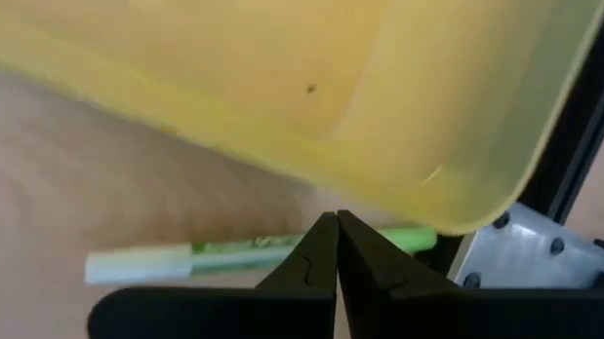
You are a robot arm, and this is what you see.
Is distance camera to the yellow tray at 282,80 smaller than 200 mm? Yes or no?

yes

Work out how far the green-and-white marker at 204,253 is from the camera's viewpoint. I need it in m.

0.106 m

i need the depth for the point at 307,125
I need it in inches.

4.7 in

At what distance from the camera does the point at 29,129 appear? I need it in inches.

3.4 in

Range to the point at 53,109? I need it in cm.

8.8 cm

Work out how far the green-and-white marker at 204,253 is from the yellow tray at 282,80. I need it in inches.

2.6 in

